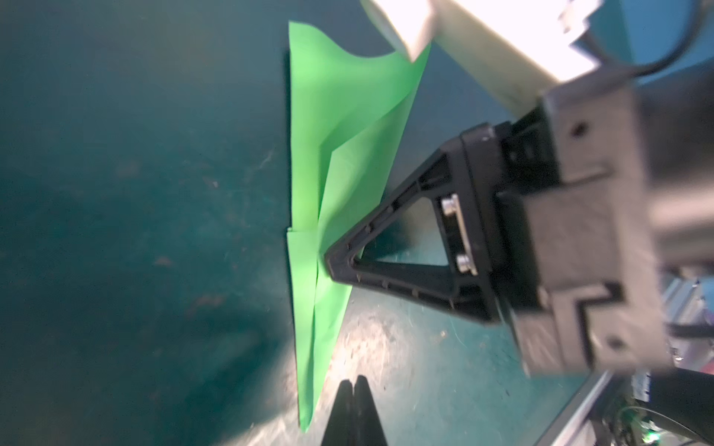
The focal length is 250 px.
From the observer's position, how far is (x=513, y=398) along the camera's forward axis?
19.3 centimetres

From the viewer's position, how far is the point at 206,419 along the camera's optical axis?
0.11 meters

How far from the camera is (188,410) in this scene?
0.10 meters

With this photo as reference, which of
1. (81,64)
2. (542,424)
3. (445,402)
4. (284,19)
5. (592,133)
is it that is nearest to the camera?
(592,133)

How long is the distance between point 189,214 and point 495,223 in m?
0.12

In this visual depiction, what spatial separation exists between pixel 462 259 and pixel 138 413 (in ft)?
0.45

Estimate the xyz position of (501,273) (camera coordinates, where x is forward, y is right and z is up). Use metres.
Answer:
(0.080, 0.048, -0.011)

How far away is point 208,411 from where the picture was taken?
108 millimetres

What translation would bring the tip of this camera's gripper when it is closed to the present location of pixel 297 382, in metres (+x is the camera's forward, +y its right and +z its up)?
(0.030, -0.027, -0.016)

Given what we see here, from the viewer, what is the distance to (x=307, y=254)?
0.13 metres

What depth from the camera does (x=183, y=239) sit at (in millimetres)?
109

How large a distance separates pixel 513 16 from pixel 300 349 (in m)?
0.14

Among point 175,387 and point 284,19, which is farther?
point 284,19

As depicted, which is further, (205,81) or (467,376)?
(467,376)

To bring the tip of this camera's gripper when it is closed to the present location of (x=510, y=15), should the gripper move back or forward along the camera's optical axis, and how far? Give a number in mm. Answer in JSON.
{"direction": "back", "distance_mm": 26}

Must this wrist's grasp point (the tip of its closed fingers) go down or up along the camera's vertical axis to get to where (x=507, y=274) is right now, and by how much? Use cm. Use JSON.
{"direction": "up", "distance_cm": 4.0}

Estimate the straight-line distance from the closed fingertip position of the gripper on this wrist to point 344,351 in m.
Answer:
0.04

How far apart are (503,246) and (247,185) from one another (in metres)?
0.11

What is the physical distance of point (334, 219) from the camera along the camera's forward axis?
139mm

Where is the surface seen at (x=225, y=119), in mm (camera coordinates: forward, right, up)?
(119, -61, 53)

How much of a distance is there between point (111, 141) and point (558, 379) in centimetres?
34.1

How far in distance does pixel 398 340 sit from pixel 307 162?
111 mm

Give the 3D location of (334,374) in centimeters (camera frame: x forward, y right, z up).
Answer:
(13.3, -1.0, -6.8)

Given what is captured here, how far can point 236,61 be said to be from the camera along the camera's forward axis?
123 mm

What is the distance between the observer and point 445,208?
87mm

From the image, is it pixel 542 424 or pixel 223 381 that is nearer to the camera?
pixel 223 381

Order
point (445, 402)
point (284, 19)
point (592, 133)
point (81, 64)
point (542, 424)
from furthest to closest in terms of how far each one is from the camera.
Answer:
point (542, 424) → point (445, 402) → point (284, 19) → point (81, 64) → point (592, 133)
